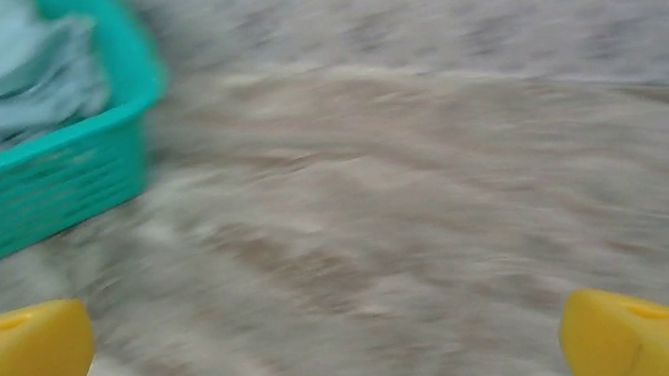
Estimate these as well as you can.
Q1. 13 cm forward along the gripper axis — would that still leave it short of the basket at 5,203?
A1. Yes

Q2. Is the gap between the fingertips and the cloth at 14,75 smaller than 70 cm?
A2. Yes

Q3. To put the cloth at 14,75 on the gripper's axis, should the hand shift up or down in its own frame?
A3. down

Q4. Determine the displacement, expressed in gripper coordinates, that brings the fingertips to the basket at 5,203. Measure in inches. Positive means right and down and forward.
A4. (-7.7, 3.5, 7.0)

